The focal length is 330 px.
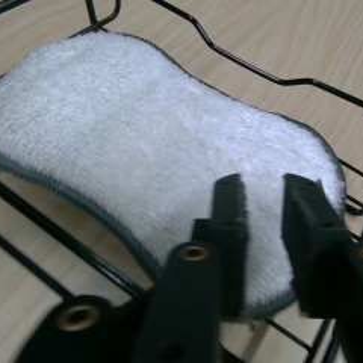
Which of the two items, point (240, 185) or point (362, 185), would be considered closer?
point (240, 185)

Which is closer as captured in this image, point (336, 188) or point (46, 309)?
point (336, 188)

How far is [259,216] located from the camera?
0.107 m

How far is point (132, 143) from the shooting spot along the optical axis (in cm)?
14.1

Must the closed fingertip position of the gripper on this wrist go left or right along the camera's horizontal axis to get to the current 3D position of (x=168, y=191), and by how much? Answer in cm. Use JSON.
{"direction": "left", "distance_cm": 3.2}

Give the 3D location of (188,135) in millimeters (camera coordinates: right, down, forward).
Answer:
(3, -20, 142)

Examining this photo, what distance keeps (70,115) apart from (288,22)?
0.222m

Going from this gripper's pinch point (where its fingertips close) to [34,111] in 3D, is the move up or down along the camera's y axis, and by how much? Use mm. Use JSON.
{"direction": "up", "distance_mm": 37}

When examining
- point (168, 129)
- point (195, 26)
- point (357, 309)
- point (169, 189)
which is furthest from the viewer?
point (195, 26)

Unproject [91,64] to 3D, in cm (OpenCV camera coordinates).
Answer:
(-4.2, -5.6, 16.5)

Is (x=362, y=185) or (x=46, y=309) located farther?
(x=362, y=185)

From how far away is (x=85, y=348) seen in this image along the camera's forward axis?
2.04 inches

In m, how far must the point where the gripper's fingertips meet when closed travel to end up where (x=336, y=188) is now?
0.040

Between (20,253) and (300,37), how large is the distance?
257 millimetres

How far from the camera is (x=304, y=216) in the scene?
7.6 centimetres

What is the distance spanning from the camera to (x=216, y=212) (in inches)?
3.16

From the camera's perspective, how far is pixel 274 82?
233mm

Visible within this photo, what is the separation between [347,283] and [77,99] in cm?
13.3

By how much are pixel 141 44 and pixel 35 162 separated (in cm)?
8.0

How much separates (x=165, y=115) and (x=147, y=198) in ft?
0.134

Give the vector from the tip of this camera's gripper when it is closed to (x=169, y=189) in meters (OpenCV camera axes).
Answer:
(-0.032, -0.004, 0.013)

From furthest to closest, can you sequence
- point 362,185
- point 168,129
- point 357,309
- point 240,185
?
point 362,185
point 168,129
point 240,185
point 357,309

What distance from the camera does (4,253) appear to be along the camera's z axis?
171mm

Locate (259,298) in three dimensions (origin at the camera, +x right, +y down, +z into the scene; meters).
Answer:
(0.023, 0.035, 0.095)

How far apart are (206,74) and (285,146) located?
0.121m

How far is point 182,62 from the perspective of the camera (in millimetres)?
245

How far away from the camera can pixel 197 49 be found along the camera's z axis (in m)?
0.254
